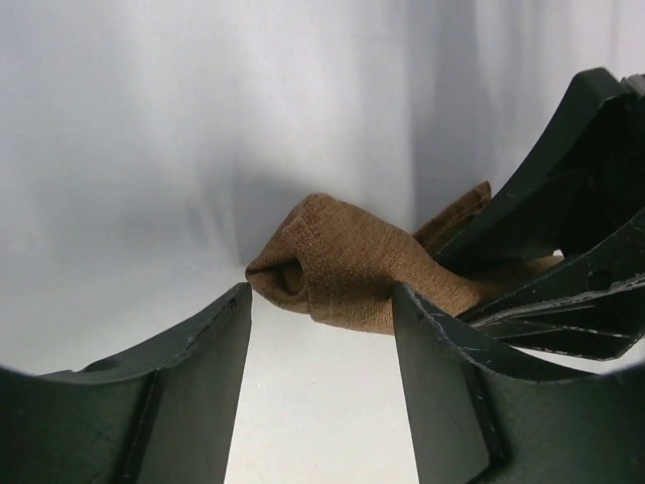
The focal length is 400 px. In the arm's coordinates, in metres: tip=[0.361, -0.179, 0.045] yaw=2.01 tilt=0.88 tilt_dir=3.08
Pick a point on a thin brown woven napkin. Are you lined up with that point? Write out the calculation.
Thin brown woven napkin: pixel (330, 264)
Going straight down, the gripper lands at: (316, 286)
Error right in the picture ~ -0.001 m
Error up in the picture ~ 0.010 m
Picture right, in the arm's axes = (cos(yaw), sin(yaw)) = (cos(2.01), sin(2.01)) = (-0.425, 0.905)
Picture up, in the arm's axes = (-sin(yaw), cos(yaw)) = (-0.905, -0.425)
Move = error right * picture right + error up * picture up = -0.001 * (-0.425, 0.905) + 0.010 * (-0.905, -0.425) = (-0.009, -0.005) m
New position = tip + move = (0.361, -0.179) + (-0.009, -0.005) = (0.352, -0.184) m
Distance to move = sqrt((-0.009)**2 + (-0.005)**2) = 0.010 m
Lined up (within 0.02 m)? 0.010 < 0.02, so yes
